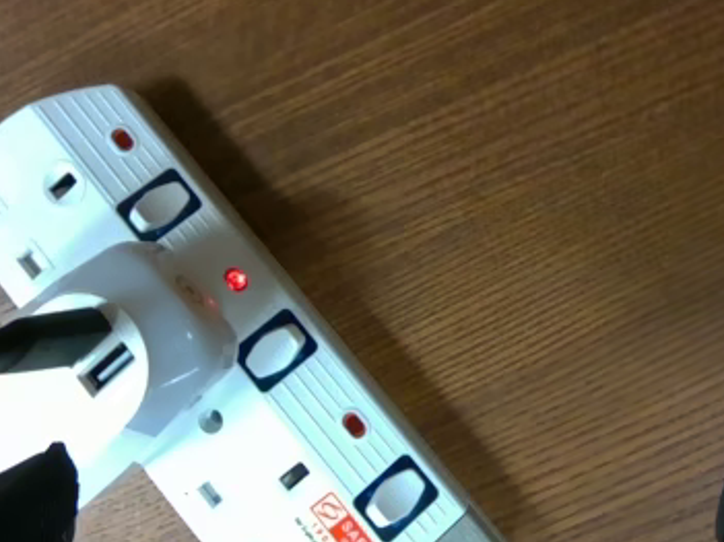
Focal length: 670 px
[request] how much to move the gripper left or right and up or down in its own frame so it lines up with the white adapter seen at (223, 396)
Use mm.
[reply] The gripper should go 50 mm to the left and 48 mm down.
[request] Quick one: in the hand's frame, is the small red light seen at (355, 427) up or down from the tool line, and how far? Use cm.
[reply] It's 5.7 cm down in the gripper's frame.
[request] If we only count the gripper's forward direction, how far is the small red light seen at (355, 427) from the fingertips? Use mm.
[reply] It's 81 mm.
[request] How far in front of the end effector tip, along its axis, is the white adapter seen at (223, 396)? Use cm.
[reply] I'd say 8.3 cm.
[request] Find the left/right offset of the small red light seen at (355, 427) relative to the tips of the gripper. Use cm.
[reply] Roughly 1.3 cm to the left.
